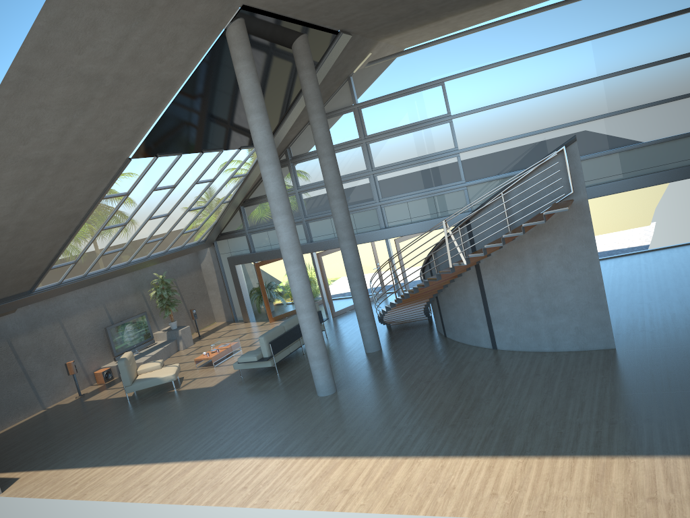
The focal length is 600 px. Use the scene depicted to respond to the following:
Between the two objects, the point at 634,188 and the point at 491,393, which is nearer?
the point at 491,393

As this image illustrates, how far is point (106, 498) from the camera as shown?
9.04 meters

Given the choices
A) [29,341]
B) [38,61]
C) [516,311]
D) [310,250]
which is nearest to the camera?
[38,61]

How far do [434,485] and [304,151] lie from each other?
12.0 metres

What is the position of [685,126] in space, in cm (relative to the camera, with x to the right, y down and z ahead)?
(801, -311, 1405)

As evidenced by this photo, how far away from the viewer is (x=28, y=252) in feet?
40.8

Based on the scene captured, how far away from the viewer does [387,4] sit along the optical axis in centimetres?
1238

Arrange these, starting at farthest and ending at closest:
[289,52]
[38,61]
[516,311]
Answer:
[289,52]
[516,311]
[38,61]

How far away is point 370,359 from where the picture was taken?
41.9 ft

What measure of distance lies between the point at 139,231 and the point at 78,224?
2443 millimetres

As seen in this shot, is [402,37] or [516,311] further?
[402,37]

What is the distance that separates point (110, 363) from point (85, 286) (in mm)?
2607

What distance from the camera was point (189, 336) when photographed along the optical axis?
1850 centimetres

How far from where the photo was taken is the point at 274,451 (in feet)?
30.4

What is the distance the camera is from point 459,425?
8620mm

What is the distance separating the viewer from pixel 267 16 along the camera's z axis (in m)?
11.0

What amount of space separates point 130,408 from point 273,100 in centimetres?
782

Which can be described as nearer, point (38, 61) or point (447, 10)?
point (38, 61)

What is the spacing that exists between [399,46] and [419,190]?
4.26 m

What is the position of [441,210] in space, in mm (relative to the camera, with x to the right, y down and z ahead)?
(2585, -1297, 16086)

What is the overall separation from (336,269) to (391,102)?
5.08 m

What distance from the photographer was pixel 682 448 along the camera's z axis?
6.72 m

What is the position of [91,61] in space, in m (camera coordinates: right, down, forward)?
(-3.74, -2.92, 8.82)
